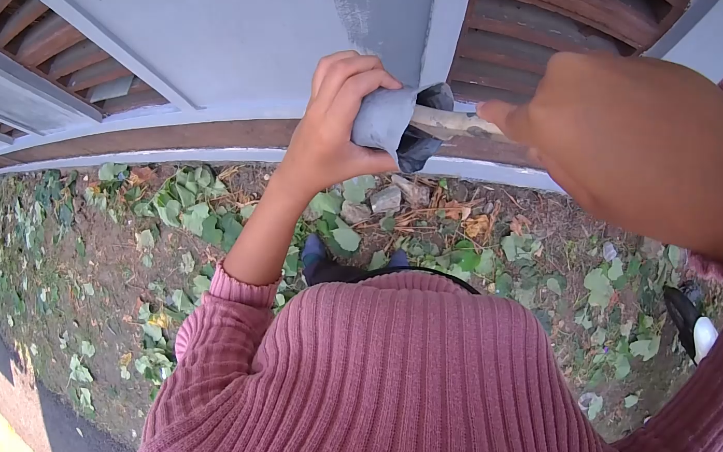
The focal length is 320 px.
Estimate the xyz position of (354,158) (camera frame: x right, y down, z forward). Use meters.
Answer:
(-0.005, -0.054, 0.252)

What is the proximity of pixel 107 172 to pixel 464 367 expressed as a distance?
1793mm

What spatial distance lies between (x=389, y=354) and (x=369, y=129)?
0.155 m

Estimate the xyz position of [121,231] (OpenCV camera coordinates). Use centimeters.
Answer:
(-126.6, 2.1, 134.1)

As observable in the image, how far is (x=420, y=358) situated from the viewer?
0.194 m

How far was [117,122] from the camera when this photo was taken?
781mm

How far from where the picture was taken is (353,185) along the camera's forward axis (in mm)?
1269

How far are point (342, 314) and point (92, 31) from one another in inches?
25.05

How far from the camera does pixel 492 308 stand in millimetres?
231

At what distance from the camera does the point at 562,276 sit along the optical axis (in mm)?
1279

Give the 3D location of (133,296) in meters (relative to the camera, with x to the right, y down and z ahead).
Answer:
(-1.150, 0.361, 1.294)

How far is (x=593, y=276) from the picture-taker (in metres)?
1.273

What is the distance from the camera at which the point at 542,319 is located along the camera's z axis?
1.267 meters

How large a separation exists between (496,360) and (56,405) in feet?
8.652

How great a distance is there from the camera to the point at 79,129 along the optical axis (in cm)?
81.4

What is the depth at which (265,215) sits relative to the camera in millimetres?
287

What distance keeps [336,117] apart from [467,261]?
1.172m
